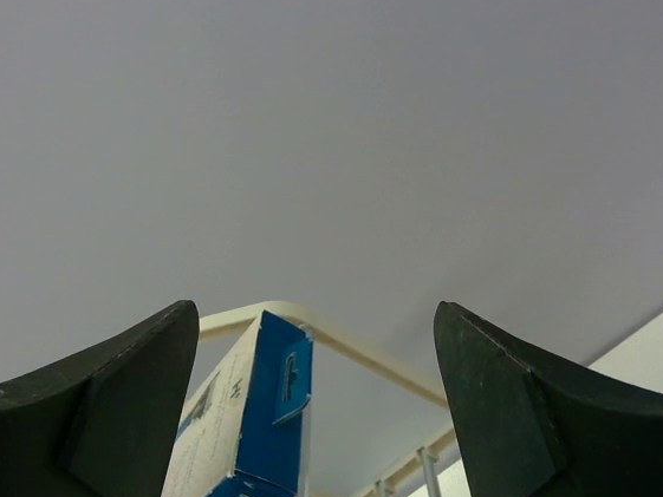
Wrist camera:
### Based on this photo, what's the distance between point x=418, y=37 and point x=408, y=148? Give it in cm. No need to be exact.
9 cm

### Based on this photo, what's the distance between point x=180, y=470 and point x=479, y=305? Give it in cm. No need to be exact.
34 cm

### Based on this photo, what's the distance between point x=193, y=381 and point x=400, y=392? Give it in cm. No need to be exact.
24 cm

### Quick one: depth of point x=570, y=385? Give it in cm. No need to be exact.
8 cm

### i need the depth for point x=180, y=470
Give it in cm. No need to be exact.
26 cm

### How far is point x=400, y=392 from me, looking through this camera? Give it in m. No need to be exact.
0.56 m

